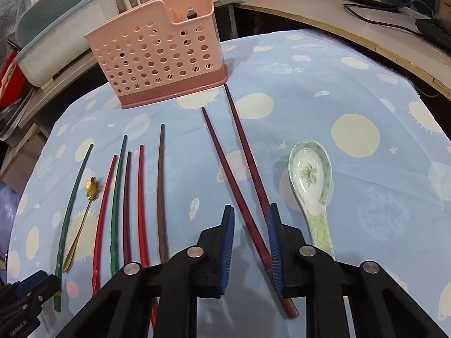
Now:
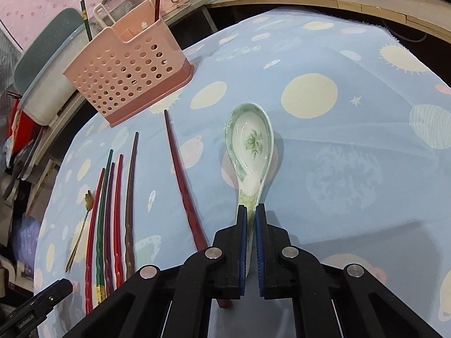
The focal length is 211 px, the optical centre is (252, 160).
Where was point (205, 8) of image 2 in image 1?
[231, 7]
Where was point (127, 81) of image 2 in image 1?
[159, 65]
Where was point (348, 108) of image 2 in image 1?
[387, 155]
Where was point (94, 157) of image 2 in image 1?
[100, 138]
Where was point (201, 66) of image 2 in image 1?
[237, 70]
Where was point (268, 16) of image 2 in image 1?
[301, 36]
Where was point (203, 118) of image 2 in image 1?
[251, 130]
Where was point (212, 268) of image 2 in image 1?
on the gripper
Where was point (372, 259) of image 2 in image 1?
[400, 274]
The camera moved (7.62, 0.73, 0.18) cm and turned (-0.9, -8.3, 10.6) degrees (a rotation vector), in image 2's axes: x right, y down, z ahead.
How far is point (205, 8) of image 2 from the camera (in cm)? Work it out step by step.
Match in image 1: (231, 7)
Lens distortion: too large to triangulate
Estimated depth ~ 54.1 cm
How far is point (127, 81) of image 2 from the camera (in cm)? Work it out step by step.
Match in image 1: (159, 65)
Lens distortion: too large to triangulate
Estimated depth ~ 26.0 cm
